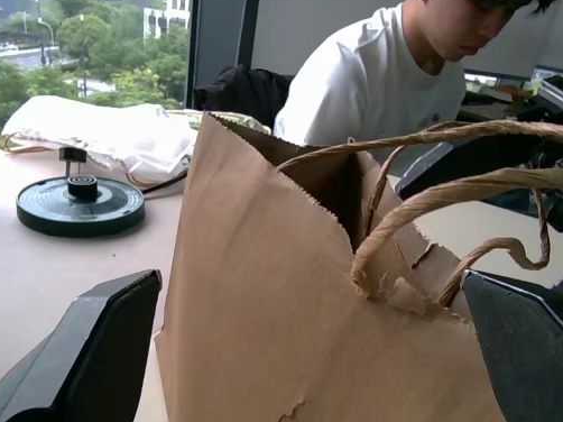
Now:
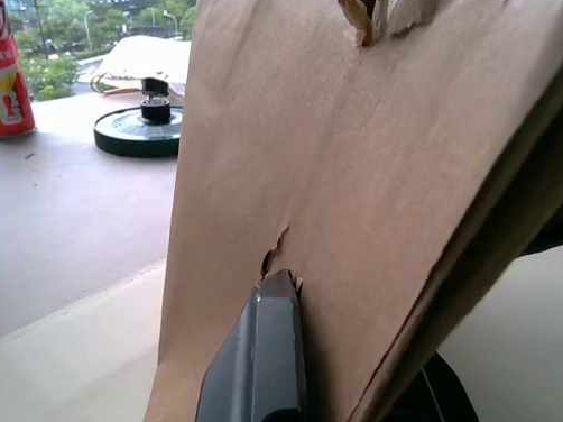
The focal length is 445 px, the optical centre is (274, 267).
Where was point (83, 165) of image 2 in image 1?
[12, 247]
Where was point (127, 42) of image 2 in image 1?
[37, 103]
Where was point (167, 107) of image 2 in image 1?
[95, 184]
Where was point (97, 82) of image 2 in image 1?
[5, 141]
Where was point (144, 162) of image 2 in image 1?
[74, 243]
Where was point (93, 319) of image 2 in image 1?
hidden
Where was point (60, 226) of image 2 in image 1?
[8, 323]
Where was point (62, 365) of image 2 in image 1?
out of view
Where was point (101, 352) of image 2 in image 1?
out of view
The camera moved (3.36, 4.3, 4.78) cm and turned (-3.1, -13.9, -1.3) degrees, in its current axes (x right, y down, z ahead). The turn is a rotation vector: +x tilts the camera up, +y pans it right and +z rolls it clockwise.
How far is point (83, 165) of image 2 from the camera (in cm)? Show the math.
Match in image 1: (12, 247)
Lens distortion: small
Without the rotation = (12, 247) rotated by (3.1, 13.9, 1.3) degrees = (141, 222)
Disparity in x = 141 - 83 = 58 px
Pixels from centre = 141 - 274 = -133 px
Depth = (focal length × move right - pixels from centre × move ahead) / disparity = (445 × 3.36 - (-133) × 4.78) / 58 = (1495.2 - (-635.74)) / 58 = 2130.94 / 58 = 36.7 cm
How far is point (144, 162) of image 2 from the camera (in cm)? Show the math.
Match in image 1: (74, 243)
Lens distortion: small
Without the rotation = (74, 243) rotated by (3.1, 13.9, 1.3) degrees = (193, 218)
Disparity in y = 218 - 162 = 56 px
Pixels from centre = 218 - 267 = -49 px
Depth = (focal length × move down - pixels from centre × move ahead) / disparity = (445 × 4.3 - (-49) × 4.78) / 56 = (1913.5 - (-234.22)) / 56 = 2147.72 / 56 = 38.4 cm
